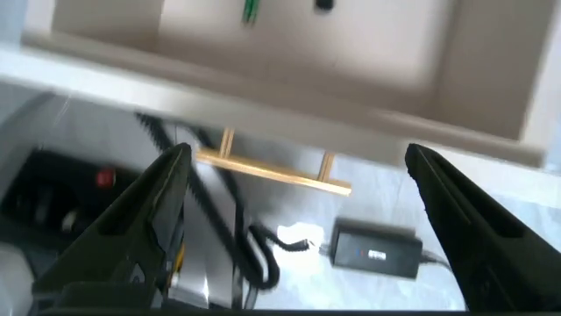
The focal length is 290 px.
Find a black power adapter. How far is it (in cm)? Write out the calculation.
Pixel: (377, 248)
Edge pixels: (331, 241), (421, 255)
Span in the image = sqrt((421 - 331)^2 + (255 - 241)^2) = 91 px
Real span ≈ 22.8 cm
Distance from the camera = focal length * real span / span in the image = 290 * 22.8 / 91 = 72.7 cm
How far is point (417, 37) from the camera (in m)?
0.338
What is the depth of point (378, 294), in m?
0.754
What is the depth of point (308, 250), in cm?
74.8
